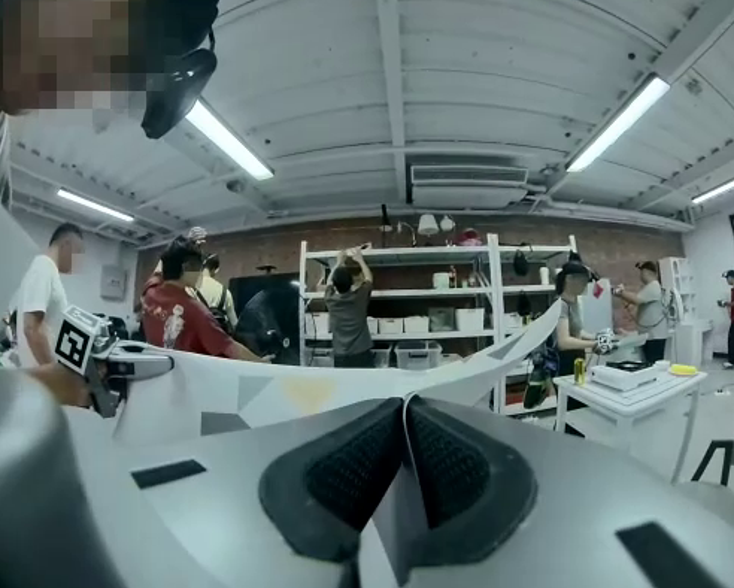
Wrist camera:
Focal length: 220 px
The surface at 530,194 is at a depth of 2.1 metres.
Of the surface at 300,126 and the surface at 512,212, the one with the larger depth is the surface at 512,212.
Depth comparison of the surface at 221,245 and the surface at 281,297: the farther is the surface at 221,245.
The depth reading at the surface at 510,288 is 1.9 metres.
